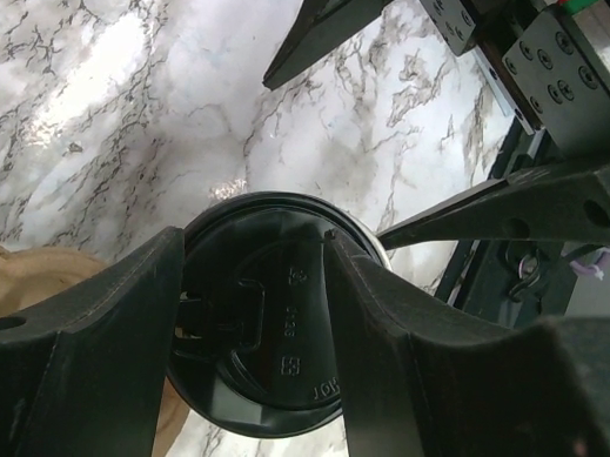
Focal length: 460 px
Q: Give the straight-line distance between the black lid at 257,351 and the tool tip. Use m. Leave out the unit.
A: 0.039
